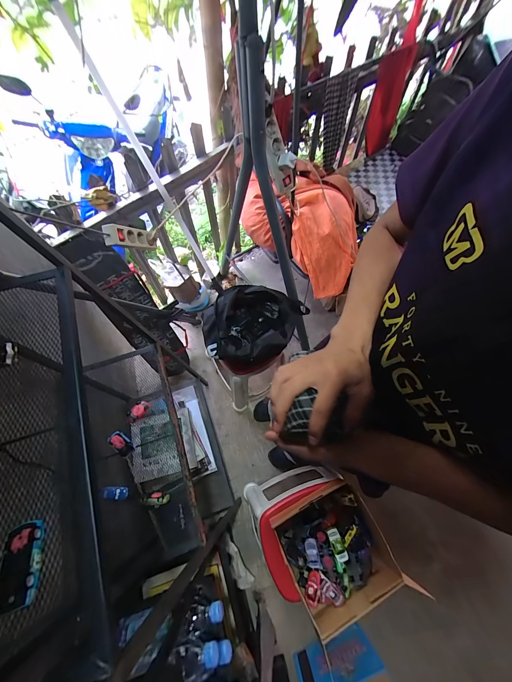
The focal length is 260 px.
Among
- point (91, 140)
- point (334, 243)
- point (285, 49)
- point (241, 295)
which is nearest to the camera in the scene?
point (241, 295)

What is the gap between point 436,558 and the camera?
1.08 metres

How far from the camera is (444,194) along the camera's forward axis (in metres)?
0.26

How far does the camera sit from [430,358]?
26.8 cm

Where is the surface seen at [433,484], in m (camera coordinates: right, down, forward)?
(0.210, 0.170, 0.307)

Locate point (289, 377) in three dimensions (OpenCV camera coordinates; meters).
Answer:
(0.039, 0.043, 0.307)

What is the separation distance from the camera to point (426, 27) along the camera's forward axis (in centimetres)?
138.0

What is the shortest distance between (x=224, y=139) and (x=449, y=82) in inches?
47.41

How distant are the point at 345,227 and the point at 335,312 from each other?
0.54 meters

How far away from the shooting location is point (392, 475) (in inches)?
12.50

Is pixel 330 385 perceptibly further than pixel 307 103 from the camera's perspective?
No

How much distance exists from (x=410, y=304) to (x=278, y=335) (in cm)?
57.7

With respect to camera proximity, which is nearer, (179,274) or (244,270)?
(179,274)

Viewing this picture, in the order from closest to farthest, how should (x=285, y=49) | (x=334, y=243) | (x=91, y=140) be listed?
(x=334, y=243) < (x=285, y=49) < (x=91, y=140)

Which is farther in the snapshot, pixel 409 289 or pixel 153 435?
pixel 153 435

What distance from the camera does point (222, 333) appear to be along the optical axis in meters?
0.84

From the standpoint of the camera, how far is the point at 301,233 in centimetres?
104.7

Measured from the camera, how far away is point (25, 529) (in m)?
0.30

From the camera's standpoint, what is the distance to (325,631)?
0.63 m

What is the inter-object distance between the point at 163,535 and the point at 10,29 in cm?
144.9

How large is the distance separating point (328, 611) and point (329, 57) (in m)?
2.15

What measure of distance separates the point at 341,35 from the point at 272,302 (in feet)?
4.38

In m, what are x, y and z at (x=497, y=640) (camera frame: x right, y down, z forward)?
(0.884, 1.099, 0.942)
